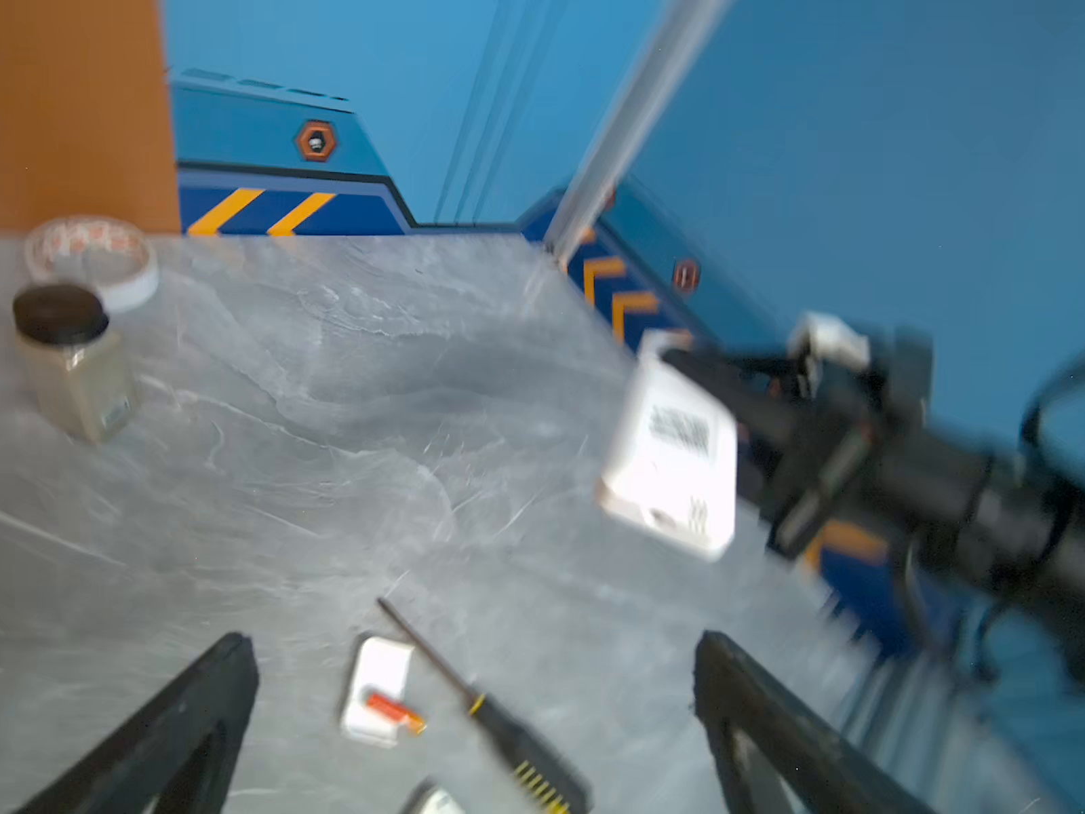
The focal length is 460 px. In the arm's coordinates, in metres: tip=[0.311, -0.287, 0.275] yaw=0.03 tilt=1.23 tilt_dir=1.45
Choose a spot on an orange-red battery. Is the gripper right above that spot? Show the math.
Orange-red battery: pixel (395, 710)
Going straight down, the gripper lands at: (301, 783)
Error right in the picture ~ 0.050 m
Error up in the picture ~ 0.037 m
Picture right, in the arm's axes = (cos(yaw), sin(yaw)) = (cos(0.03), sin(0.03)) = (1.000, 0.030)
Picture up, in the arm's axes = (-sin(yaw), cos(yaw)) = (-0.030, 1.000)
Move = error right * picture right + error up * picture up = 0.050 * (1.000, 0.030) + 0.037 * (-0.030, 1.000) = (0.049, 0.038) m
Target = tip + move = (0.311, -0.287) + (0.049, 0.038) = (0.360, -0.249) m
Length of the move = sqrt(0.049**2 + 0.038**2) = 0.062 m
Lined up (within 0.02 m)? 0.062 >= 0.02, so no
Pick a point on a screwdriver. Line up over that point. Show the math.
Screwdriver: pixel (535, 761)
Going straight down, the gripper lands at: (301, 783)
Error right in the picture ~ 0.148 m
Error up in the picture ~ 0.013 m
Picture right, in the arm's axes = (cos(yaw), sin(yaw)) = (cos(0.03), sin(0.03)) = (1.000, 0.030)
Picture up, in the arm's axes = (-sin(yaw), cos(yaw)) = (-0.030, 1.000)
Move = error right * picture right + error up * picture up = 0.148 * (1.000, 0.030) + 0.013 * (-0.030, 1.000) = (0.148, 0.017) m
Target = tip + move = (0.311, -0.287) + (0.148, 0.017) = (0.459, -0.270) m
Length of the move = sqrt(0.148**2 + 0.017**2) = 0.149 m
Lined up to begin with (within 0.02 m)? 0.149 >= 0.02, so no
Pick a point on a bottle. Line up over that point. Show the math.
Bottle: pixel (69, 346)
Going straight down, the gripper lands at: (301, 783)
Error right in the picture ~ -0.193 m
Error up in the picture ~ 0.185 m
Picture right, in the arm's axes = (cos(yaw), sin(yaw)) = (cos(0.03), sin(0.03)) = (1.000, 0.030)
Picture up, in the arm's axes = (-sin(yaw), cos(yaw)) = (-0.030, 1.000)
Move = error right * picture right + error up * picture up = -0.193 * (1.000, 0.030) + 0.185 * (-0.030, 1.000) = (-0.199, 0.179) m
Target = tip + move = (0.311, -0.287) + (-0.199, 0.179) = (0.112, -0.108) m
Length of the move = sqrt((-0.199)**2 + 0.179**2) = 0.268 m
Lined up to begin with (within 0.02 m)? 0.268 >= 0.02, so no
